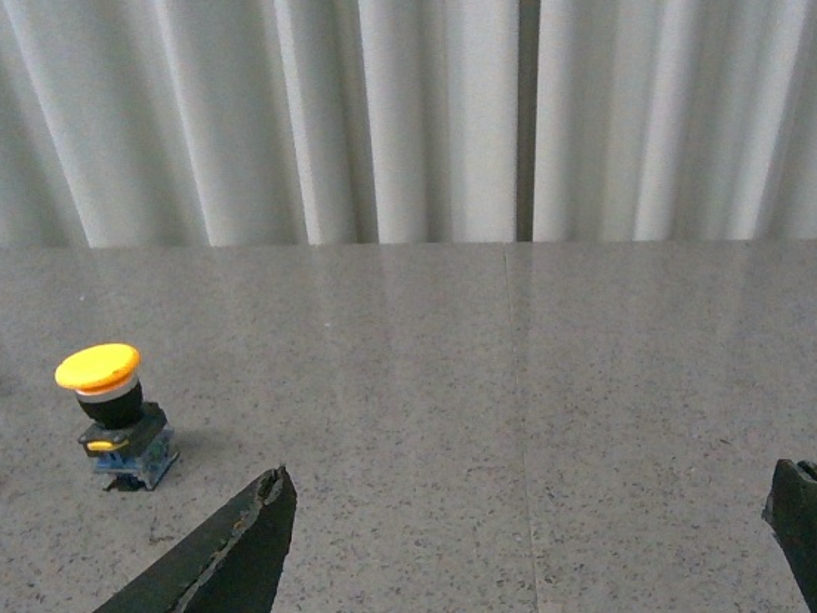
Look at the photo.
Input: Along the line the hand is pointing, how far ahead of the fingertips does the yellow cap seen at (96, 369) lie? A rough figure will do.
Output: 17 cm.
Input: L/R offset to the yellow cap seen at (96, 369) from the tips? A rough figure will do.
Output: 19 cm left, roughly.
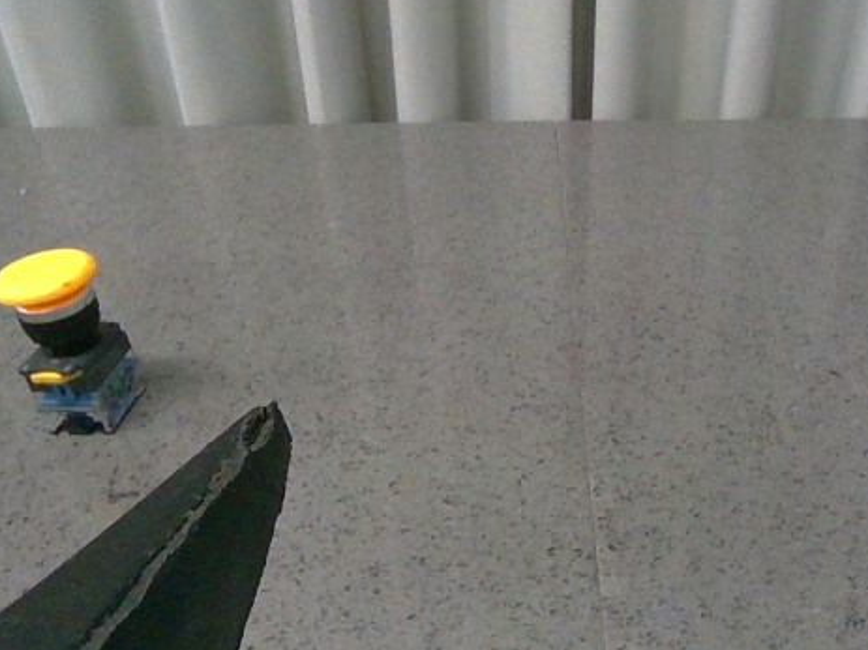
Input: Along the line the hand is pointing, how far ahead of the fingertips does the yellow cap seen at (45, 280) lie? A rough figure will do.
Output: 17 cm.
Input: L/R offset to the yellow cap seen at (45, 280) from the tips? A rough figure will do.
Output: 19 cm left, roughly.
